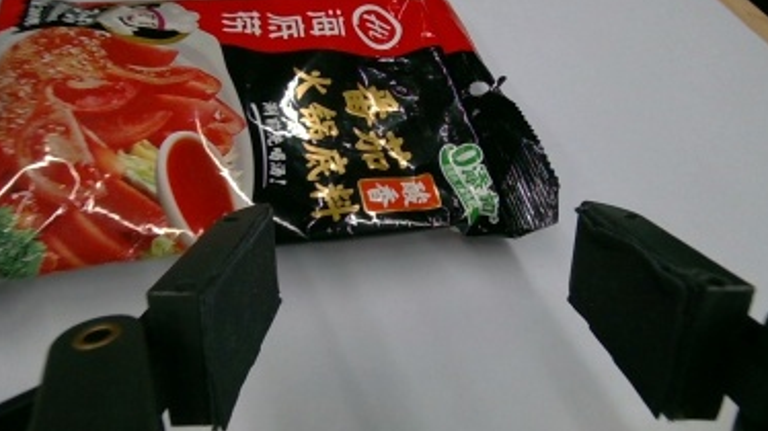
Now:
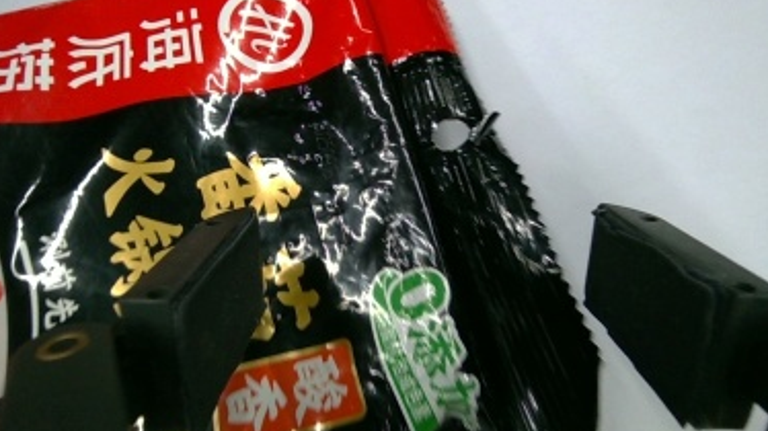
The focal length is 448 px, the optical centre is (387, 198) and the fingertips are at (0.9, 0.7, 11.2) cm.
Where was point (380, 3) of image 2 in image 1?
[436, 24]
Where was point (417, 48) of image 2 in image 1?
[458, 48]
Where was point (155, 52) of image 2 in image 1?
[318, 26]
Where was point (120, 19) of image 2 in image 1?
[294, 9]
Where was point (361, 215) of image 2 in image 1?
[432, 120]
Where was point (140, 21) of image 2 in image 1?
[306, 11]
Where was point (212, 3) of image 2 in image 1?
[348, 9]
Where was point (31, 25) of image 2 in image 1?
[243, 4]
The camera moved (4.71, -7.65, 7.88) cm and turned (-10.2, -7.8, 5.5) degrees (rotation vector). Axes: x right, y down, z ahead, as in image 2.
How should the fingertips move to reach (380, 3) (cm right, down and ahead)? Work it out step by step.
Same point in image 1: (436, 24)
Lens distortion: small
Corrected for the turn = (436, 24) rotated by (10.2, 7.8, -5.5) degrees = (484, -89)
Disparity in x = 484 − 380 = 104 px
Pixels from centre = 484 − 387 = 97 px
Depth = (focal length × move right − pixels from centre × move ahead) ÷ disparity = (448 × 4.71 − 97 × 7.88) ÷ 104 = (2110.08 − 764.36) ÷ 104 = 1345.72 ÷ 104 = 12.9 cm
Right of the camera = (x − centre x) × depth ÷ focal length = (380 − 387) × 12.9 ÷ 448 = -0.2 cm
Down from the camera = (y − centre y) × depth ÷ focal length = (3 − 198) × 12.9 ÷ 448 = -5.6 cm
Offset = (right, down, depth) − fingertips = (-0.2, -5.6, 12.9) − (0.9, 0.7, 11.2) = (-1.1, -6.3, 1.7) cm
If I closed now, would that point be between the fingertips? no
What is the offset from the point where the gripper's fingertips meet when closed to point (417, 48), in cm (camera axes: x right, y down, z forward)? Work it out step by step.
Same point in image 1: (458, 48)
Lens distortion: small
Corrected for the turn = (458, 48) rotated by (10.2, 7.8, -5.5) degrees = (510, -64)
Disparity in y = -64 − 48 = -112 px
Pixels from centre = -64 − 198 = -262 px
Depth = (focal length × move down − pixels from centre × move ahead) ÷ disparity = (448 × (-7.65) − (-262) × 7.88) ÷ (-112) = (-3427.2 − (-2064.56)) ÷ (-112) = -1362.64 ÷ (-112) = 12.2 cm
Right of the camera = (x − centre x) × depth ÷ focal length = (417 − 387) × 12.2 ÷ 448 = 0.8 cm
Down from the camera = (y − centre y) × depth ÷ focal length = (48 − 198) × 12.2 ÷ 448 = -4.1 cm
Offset = (right, down, depth) − fingertips = (0.8, -4.1, 12.2) − (0.9, 0.7, 11.2) = (-0.1, -4.8, 1.0) cm
If I closed now, would that point be between the fingertips? no
